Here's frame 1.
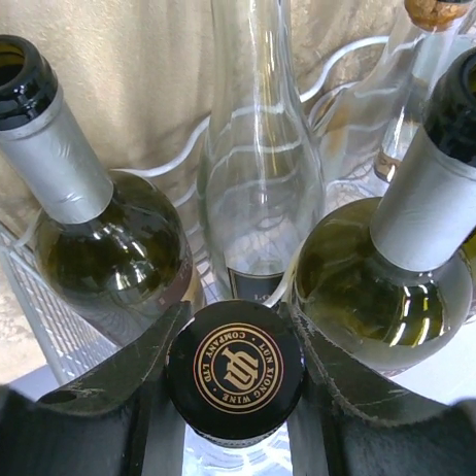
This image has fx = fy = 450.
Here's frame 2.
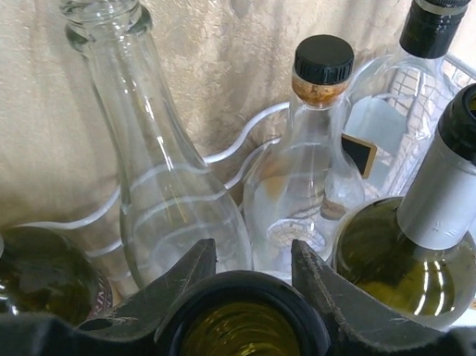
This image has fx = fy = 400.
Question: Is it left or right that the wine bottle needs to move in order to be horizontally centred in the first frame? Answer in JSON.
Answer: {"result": "right"}

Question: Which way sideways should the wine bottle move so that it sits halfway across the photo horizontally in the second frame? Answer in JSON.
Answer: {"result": "left"}

